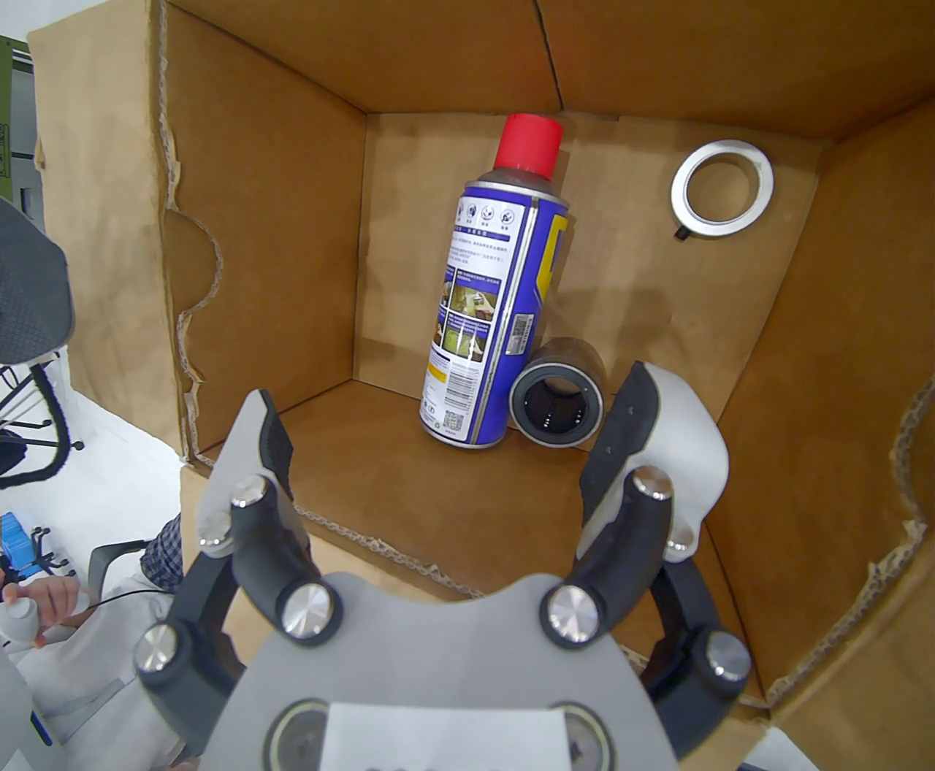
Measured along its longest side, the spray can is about 194 mm.
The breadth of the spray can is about 62 mm.
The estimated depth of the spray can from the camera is 194 mm.
